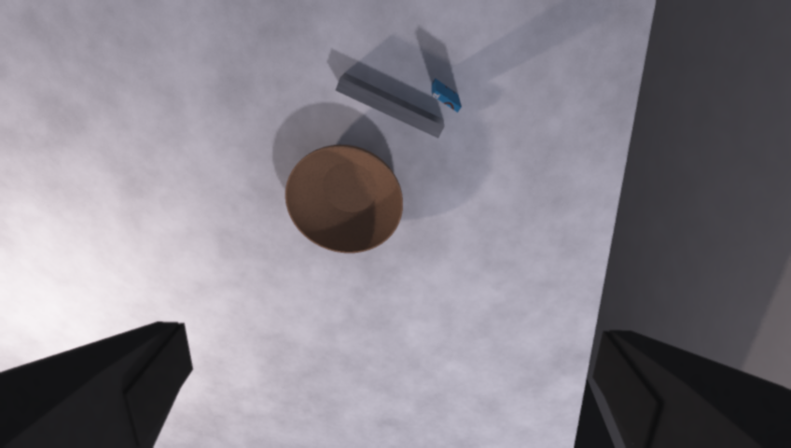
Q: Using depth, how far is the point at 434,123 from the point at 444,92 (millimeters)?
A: 36 millimetres
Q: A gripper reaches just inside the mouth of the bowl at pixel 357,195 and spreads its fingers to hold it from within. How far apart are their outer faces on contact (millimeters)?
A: 114 millimetres
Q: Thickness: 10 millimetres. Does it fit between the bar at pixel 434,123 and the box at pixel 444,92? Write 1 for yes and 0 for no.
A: 1
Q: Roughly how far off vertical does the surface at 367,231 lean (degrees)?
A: 42°
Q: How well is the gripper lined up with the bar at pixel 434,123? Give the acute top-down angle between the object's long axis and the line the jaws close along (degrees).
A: 23°
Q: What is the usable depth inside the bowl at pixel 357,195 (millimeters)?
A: 37 millimetres
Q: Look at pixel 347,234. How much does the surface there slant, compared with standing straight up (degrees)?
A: 40°
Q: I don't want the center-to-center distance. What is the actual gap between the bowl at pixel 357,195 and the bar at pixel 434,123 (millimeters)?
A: 38 millimetres
